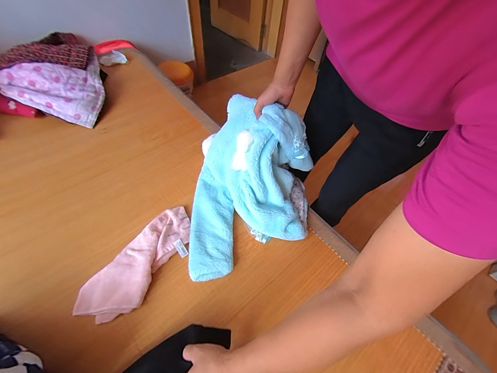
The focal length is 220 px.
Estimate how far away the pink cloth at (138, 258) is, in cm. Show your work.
Opposite edges: (73, 315), (185, 210)
Real span ≈ 41.2 cm
Apparent span = √((185 − 73)² + (315 − 210)²) = 154 px
Depth = focal length × real span ÷ apparent span = 220 × 41.2 ÷ 154 = 58.9 cm
